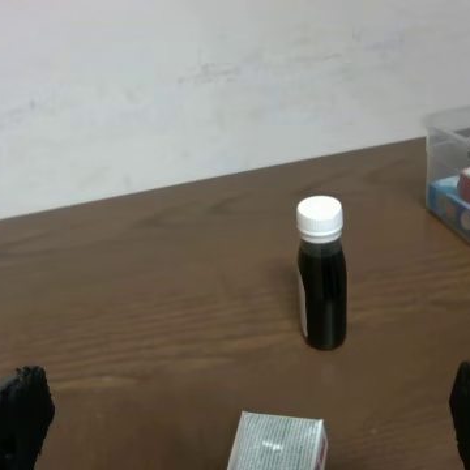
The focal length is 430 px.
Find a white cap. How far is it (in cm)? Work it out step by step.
Location: (320, 208)
Edge pixels: (319, 196), (319, 242)
Size in the image = 242 - 196 = 46 px
True size ~ 3.1 cm
Depth = focal length * true size / size in the image = 430 * 3.1 / 46 = 29.0 cm
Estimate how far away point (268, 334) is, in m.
0.342
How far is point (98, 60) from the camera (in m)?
0.525
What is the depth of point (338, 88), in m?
0.590
